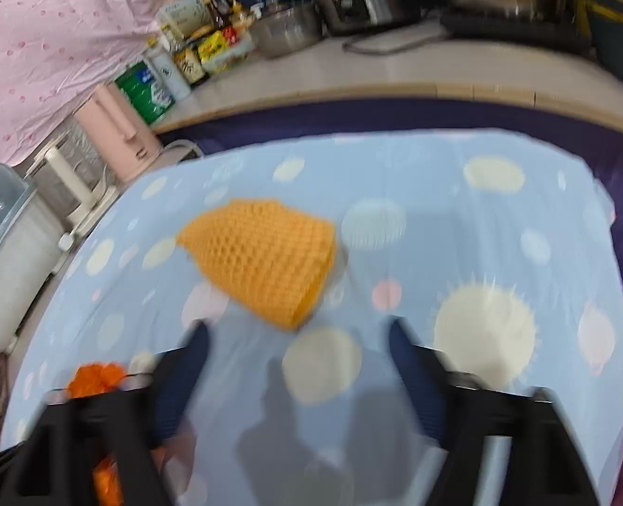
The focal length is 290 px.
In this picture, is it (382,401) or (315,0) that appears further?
(315,0)

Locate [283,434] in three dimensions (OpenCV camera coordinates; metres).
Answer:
(-0.015, 0.100, 0.137)

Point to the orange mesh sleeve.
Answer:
[266,263]

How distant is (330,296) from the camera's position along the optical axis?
0.182m

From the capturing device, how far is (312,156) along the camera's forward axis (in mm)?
285

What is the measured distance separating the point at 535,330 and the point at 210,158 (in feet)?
1.359

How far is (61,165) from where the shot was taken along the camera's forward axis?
1.322ft

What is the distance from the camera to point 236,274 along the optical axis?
0.174 meters

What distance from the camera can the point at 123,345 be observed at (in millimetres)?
218

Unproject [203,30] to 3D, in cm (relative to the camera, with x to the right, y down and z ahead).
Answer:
(-35.4, -75.2, 71.9)

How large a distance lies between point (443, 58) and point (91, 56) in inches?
35.93

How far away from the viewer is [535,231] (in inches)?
6.02

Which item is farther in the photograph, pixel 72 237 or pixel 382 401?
pixel 72 237

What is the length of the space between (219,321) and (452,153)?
239mm

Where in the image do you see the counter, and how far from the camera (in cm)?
(390, 64), 33.6 cm

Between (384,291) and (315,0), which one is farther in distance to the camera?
(315,0)

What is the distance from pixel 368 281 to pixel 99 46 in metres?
0.981

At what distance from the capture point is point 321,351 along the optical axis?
162mm

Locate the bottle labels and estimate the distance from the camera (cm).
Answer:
(183, 61), 67.9 cm

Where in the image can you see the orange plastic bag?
(97, 375)

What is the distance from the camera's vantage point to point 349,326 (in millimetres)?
166
